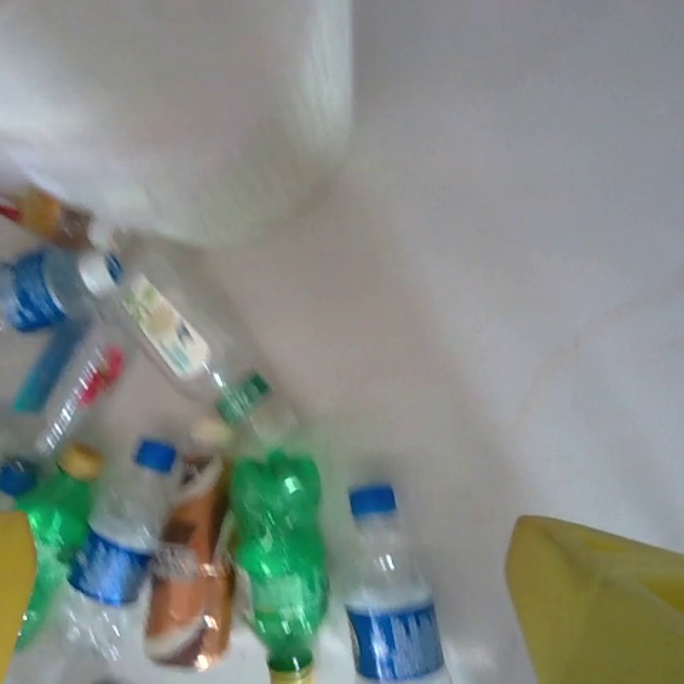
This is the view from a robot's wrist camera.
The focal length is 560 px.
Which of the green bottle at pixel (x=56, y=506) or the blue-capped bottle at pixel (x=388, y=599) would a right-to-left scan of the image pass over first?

the blue-capped bottle

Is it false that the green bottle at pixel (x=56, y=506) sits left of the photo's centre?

no

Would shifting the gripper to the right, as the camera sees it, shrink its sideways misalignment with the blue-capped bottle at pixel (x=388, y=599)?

yes

